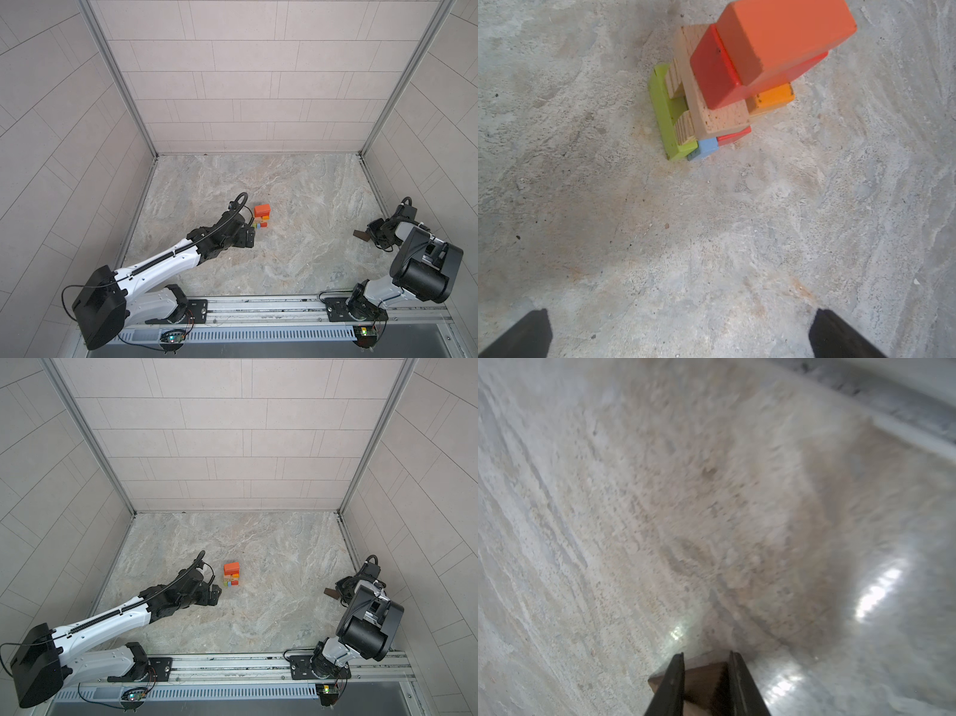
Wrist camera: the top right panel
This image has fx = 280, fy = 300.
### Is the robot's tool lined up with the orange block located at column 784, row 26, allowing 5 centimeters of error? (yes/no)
no

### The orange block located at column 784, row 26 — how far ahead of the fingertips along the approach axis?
67 millimeters

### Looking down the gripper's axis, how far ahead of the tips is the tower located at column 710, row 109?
86 millimeters

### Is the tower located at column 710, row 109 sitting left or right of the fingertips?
right

